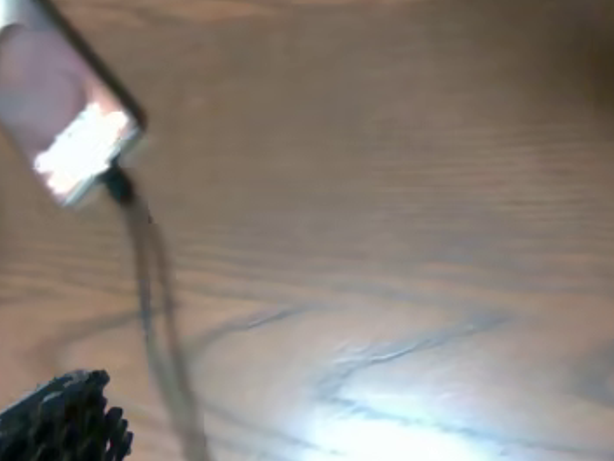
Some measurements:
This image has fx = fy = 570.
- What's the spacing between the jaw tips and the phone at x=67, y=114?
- ~34.6cm.
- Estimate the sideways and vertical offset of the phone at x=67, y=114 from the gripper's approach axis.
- 19.7cm left / 3.0cm down.
